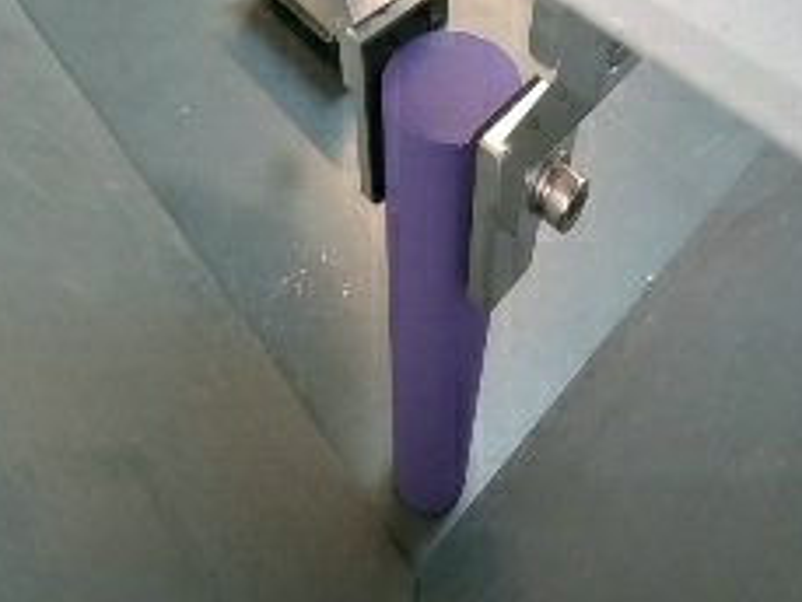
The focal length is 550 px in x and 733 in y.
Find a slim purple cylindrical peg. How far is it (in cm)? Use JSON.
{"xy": [443, 89], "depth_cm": 12.3}
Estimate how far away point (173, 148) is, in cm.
33.2
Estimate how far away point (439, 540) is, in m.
0.228
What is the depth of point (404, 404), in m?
0.188
